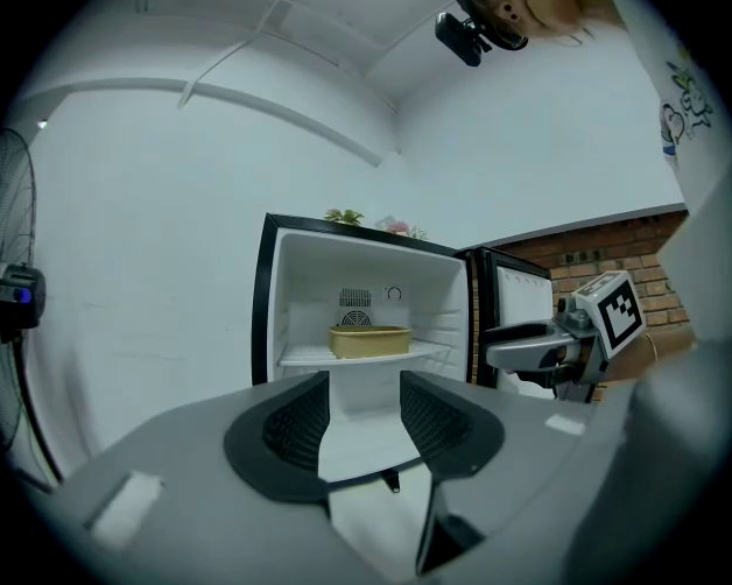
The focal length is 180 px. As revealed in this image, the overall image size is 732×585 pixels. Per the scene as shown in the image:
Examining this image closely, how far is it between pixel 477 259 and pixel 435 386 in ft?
1.176

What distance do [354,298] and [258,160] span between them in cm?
78.1

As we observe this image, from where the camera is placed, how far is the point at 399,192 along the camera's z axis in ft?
3.365

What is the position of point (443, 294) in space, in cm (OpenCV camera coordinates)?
(18.7, 0.4, 40.3)

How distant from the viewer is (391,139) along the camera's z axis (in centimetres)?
106.6

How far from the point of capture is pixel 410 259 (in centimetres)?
34.0

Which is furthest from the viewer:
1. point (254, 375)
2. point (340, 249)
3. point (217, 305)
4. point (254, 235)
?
point (254, 235)

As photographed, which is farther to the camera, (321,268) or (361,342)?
(321,268)

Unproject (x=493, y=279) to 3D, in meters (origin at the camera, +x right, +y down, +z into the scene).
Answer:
(0.260, -0.027, 0.312)

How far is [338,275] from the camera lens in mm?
443

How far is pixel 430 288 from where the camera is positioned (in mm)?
446

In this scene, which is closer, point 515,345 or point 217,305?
point 515,345

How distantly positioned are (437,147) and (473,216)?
55.7 centimetres

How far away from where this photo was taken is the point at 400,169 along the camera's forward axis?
3.506 ft

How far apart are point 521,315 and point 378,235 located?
1.312 ft

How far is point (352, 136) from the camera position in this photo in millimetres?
854

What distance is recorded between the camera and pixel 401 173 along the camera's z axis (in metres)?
1.069

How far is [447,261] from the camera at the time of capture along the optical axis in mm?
349

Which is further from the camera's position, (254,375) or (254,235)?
(254,235)

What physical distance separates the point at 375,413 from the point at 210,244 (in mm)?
794

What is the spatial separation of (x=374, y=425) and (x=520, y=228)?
2.864 ft

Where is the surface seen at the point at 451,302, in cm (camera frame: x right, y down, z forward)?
(19.7, 2.3, 38.1)

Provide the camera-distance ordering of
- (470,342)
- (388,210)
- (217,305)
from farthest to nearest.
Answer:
(388,210)
(217,305)
(470,342)
